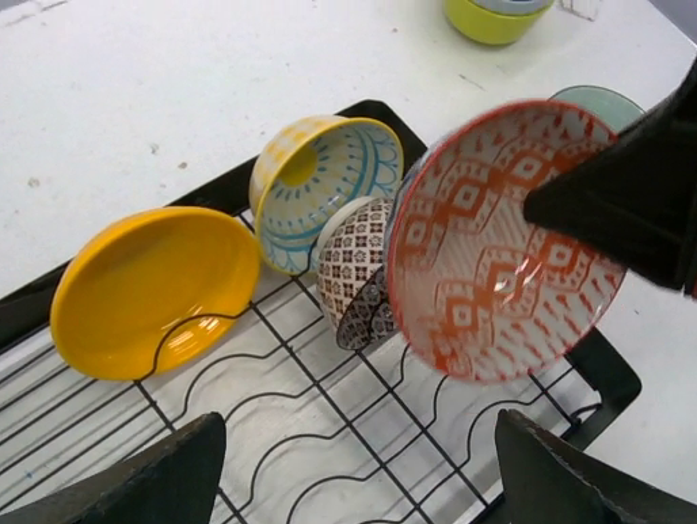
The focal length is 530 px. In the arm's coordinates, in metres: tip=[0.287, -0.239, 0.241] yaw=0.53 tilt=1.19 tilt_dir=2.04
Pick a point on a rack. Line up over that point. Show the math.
Rack: at (289, 504)
Spot straight below the gripper: (325, 477)
Error right in the image ≈ -0.023 m
Error up in the image ≈ -0.018 m
Image right, in the arm's axes = (cos(yaw), sin(yaw)) = (cos(0.53), sin(0.53)) = (0.863, 0.506)
Image up, in the arm's axes = (-sin(yaw), cos(yaw)) = (-0.506, 0.863)
Move = error right * image right + error up * image up = -0.023 * (0.863, 0.506) + (-0.018) * (-0.506, 0.863) = (-0.011, -0.027) m
Target = tip + move = (0.287, -0.239) + (-0.011, -0.027) = (0.276, -0.266) m
Distance to move = sqrt((-0.011)^2 + (-0.027)^2) = 0.029 m
Lined up before moving (within 0.02 m)? 0.029 >= 0.02, so no
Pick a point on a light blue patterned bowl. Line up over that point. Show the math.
Light blue patterned bowl: at (330, 183)
Spot straight below the gripper: (325, 477)
Error right in the image ≈ -0.007 m
Error up in the image ≈ 0.210 m
Image right, in the arm's axes = (cos(yaw), sin(yaw)) = (cos(0.53), sin(0.53)) = (0.863, 0.506)
Image up, in the arm's axes = (-sin(yaw), cos(yaw)) = (-0.506, 0.863)
Move = error right * image right + error up * image up = -0.007 * (0.863, 0.506) + 0.210 * (-0.506, 0.863) = (-0.112, 0.178) m
Target = tip + move = (0.287, -0.239) + (-0.112, 0.178) = (0.175, -0.061) m
Distance to move = sqrt((-0.112)^2 + 0.178^2) = 0.210 m
Lined up before moving (within 0.02 m)? 0.210 >= 0.02, so no
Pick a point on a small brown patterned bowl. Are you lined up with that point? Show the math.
Small brown patterned bowl: at (358, 272)
Spot straight below the gripper: (325, 477)
Error right in the image ≈ 0.009 m
Error up in the image ≈ 0.102 m
Image right, in the arm's axes = (cos(yaw), sin(yaw)) = (cos(0.53), sin(0.53)) = (0.863, 0.506)
Image up, in the arm's axes = (-sin(yaw), cos(yaw)) = (-0.506, 0.863)
Move = error right * image right + error up * image up = 0.009 * (0.863, 0.506) + 0.102 * (-0.506, 0.863) = (-0.044, 0.093) m
Target = tip + move = (0.287, -0.239) + (-0.044, 0.093) = (0.243, -0.146) m
Distance to move = sqrt((-0.044)^2 + 0.093^2) = 0.103 m
Lined up (within 0.02 m)? 0.103 >= 0.02, so no
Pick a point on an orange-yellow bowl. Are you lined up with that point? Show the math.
Orange-yellow bowl: at (153, 288)
Spot straight below the gripper: (325, 477)
Error right in the image ≈ -0.114 m
Error up in the image ≈ 0.108 m
Image right, in the arm's axes = (cos(yaw), sin(yaw)) = (cos(0.53), sin(0.53)) = (0.863, 0.506)
Image up, in the arm's axes = (-sin(yaw), cos(yaw)) = (-0.506, 0.863)
Move = error right * image right + error up * image up = -0.114 * (0.863, 0.506) + 0.108 * (-0.506, 0.863) = (-0.153, 0.036) m
Target = tip + move = (0.287, -0.239) + (-0.153, 0.036) = (0.134, -0.203) m
Distance to move = sqrt((-0.153)^2 + 0.036^2) = 0.157 m
Lined up (within 0.02 m)? 0.157 >= 0.02, so no
